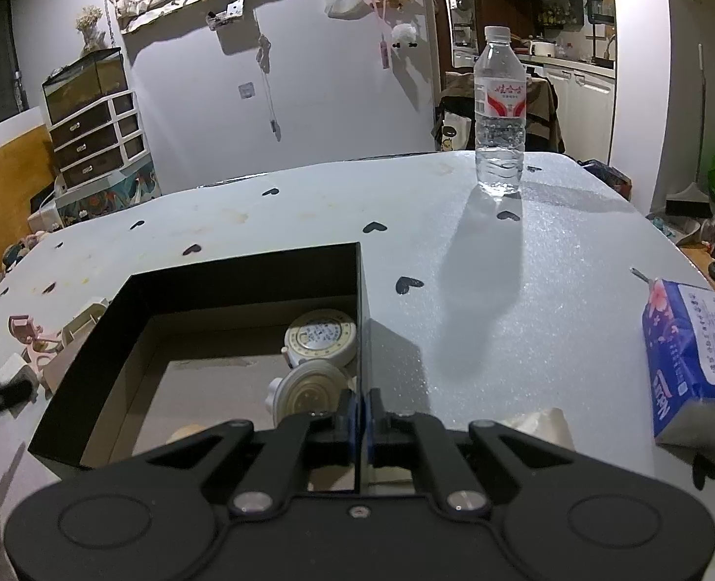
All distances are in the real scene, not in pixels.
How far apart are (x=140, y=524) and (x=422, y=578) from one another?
44 millimetres

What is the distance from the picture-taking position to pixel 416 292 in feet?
1.001

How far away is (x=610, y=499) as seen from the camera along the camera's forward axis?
4.5 centimetres

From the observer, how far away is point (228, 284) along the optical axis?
10.56 inches

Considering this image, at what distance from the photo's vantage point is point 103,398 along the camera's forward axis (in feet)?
0.676

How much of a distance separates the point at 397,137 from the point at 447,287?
1.093m

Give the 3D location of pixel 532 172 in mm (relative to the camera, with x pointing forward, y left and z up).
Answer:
(503, -272, 187)

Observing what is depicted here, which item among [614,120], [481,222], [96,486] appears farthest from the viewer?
[614,120]

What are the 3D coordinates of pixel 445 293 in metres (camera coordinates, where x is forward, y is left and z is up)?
(0.299, -0.074, -0.002)

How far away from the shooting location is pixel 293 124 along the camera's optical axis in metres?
1.212

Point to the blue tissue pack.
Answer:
[692, 354]

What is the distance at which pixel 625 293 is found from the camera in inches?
10.52

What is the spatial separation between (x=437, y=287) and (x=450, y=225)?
0.370ft

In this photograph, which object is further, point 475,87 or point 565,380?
point 475,87

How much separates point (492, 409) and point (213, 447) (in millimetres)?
180

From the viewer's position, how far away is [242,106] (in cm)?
116.5

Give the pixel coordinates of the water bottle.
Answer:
(498, 114)

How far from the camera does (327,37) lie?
1.021m

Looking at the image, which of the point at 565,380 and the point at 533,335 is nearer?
the point at 565,380
